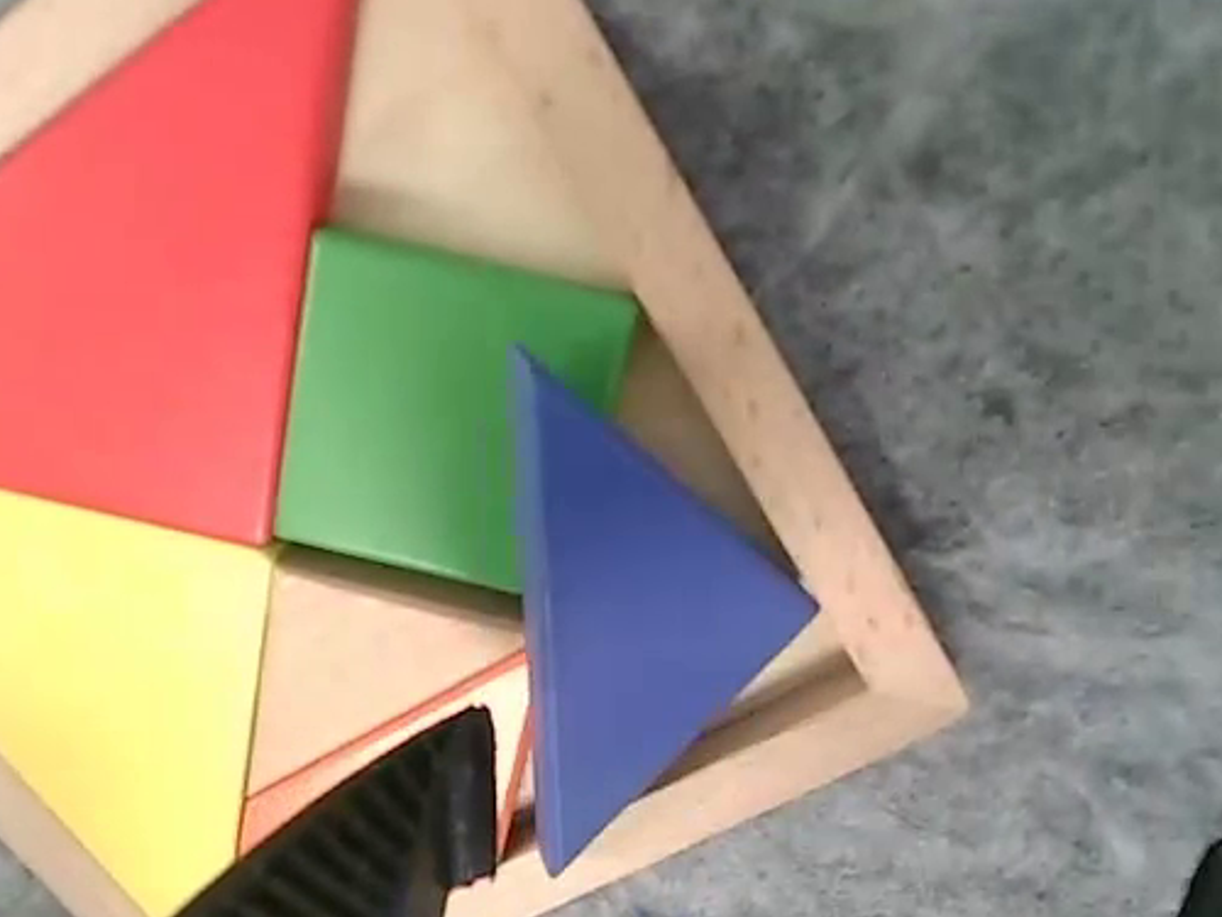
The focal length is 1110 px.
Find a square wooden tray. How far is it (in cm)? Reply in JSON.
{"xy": [761, 456], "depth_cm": 12.8}
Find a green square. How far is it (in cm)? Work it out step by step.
Pixel: (431, 392)
Edges: (410, 568), (482, 261)
Apparent size = sqrt((482 - 410)**2 + (568 - 261)**2) = 315 px
Actual size ~ 3.8 cm
Distance from the camera = focal length * actual size / apparent size = 1110 * 3.8 / 315 = 13.4 cm
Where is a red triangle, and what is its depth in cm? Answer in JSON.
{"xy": [103, 282], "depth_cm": 12.8}
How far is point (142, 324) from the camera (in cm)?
12.9
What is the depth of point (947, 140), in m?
0.118
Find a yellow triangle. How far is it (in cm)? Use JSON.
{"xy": [54, 676], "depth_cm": 15.2}
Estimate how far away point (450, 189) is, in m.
0.123
